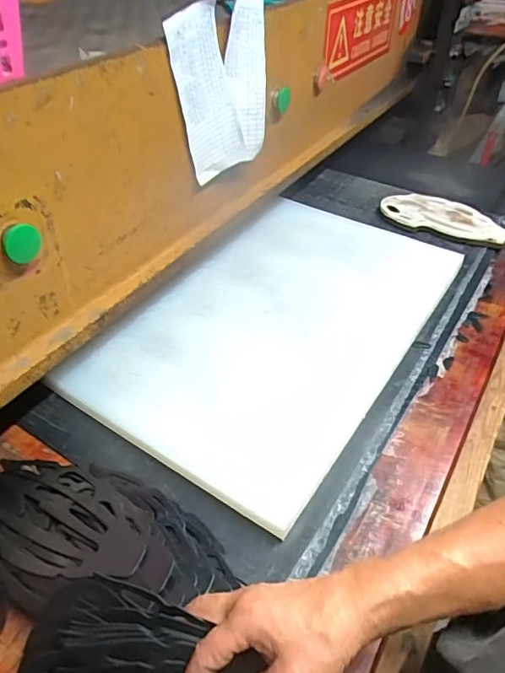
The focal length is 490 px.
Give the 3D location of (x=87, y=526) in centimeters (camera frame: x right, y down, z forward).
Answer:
(-16.2, 18.7, 48.6)

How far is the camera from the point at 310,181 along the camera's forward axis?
3.788 feet

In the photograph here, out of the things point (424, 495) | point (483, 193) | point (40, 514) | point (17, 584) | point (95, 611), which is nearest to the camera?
point (95, 611)

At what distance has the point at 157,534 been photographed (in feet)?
1.622

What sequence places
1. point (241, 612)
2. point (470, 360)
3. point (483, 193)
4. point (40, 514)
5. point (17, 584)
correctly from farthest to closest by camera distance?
point (483, 193), point (470, 360), point (40, 514), point (17, 584), point (241, 612)

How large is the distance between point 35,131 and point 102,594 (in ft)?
1.408

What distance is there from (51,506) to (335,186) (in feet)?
3.020

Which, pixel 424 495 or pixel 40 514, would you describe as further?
pixel 424 495

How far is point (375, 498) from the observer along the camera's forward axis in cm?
55.9

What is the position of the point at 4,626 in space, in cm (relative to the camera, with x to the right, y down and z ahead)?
(-22.7, 26.6, 45.2)

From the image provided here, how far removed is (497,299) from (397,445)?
37.9cm

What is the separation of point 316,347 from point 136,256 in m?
0.289

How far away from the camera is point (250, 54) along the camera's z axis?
0.717 meters

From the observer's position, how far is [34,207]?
50.4 centimetres

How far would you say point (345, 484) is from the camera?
1.865ft

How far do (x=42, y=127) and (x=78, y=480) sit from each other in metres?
0.361

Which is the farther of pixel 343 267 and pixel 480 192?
pixel 480 192

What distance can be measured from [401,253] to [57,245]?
58.6cm

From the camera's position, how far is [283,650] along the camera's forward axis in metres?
0.325

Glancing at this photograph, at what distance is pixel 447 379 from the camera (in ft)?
2.287

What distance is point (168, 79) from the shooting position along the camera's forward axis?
0.606 m

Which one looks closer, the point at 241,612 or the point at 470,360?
the point at 241,612

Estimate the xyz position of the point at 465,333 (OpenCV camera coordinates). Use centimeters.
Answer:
(33.2, -0.5, 76.8)
